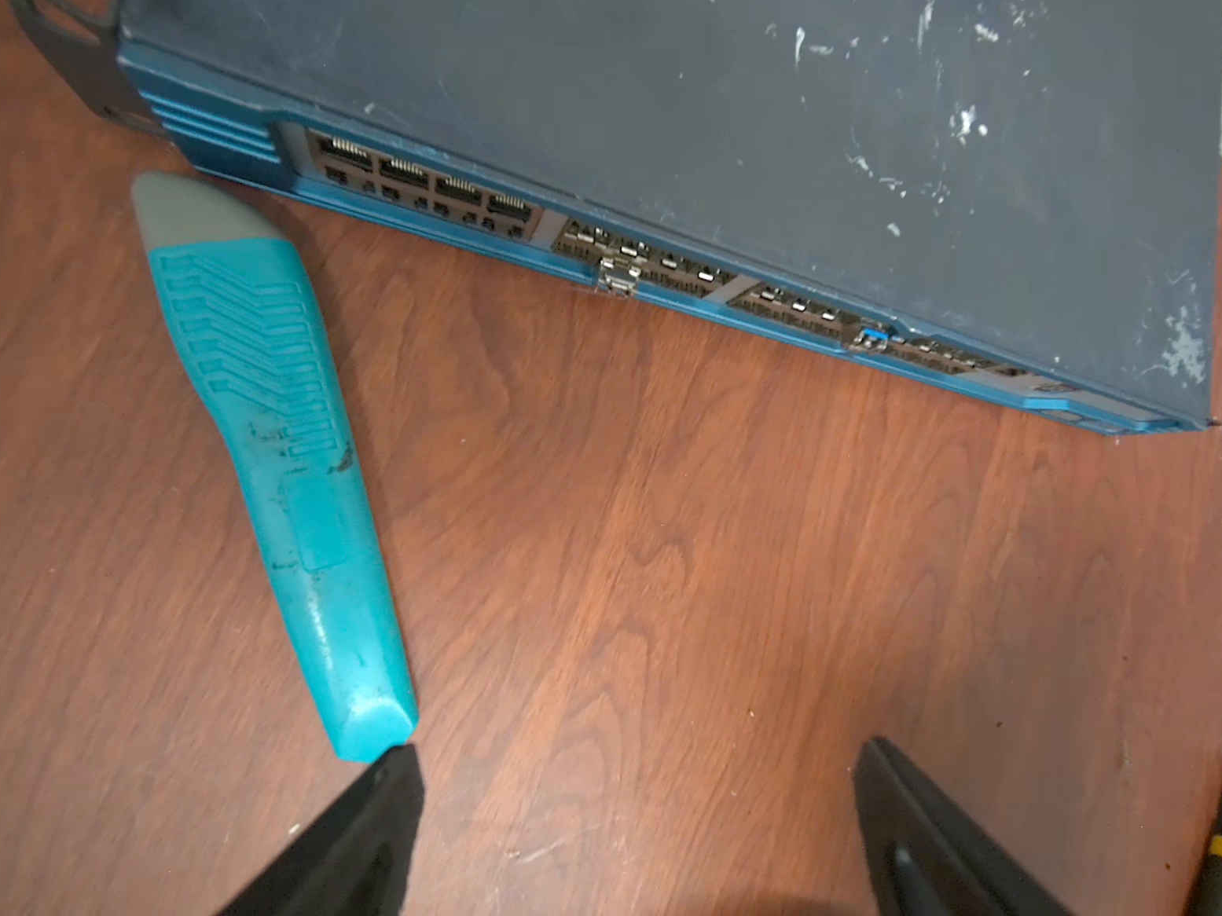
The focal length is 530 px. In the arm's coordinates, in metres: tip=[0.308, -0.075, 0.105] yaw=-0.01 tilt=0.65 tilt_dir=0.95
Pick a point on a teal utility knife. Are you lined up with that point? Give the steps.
Teal utility knife: at (227, 269)
Going straight down, the gripper lands at: (534, 633)
Gap right in the image ~ -0.083 m
Gap up in the image ~ 0.098 m
Image right, in the arm's axes = (cos(yaw), sin(yaw)) = (cos(-0.01), sin(-0.01)) = (1.000, -0.010)
Image up, in the arm's axes = (-sin(yaw), cos(yaw)) = (0.010, 1.000)
Move = gap right * image right + gap up * image up = -0.083 * (1.000, -0.010) + 0.098 * (0.010, 1.000) = (-0.082, 0.099) m
Target = tip + move = (0.308, -0.075) + (-0.082, 0.099) = (0.226, 0.024) m
Distance to move = sqrt((-0.082)**2 + 0.099**2) = 0.129 m
Lined up (within 0.02 m)? 0.129 >= 0.02, so no
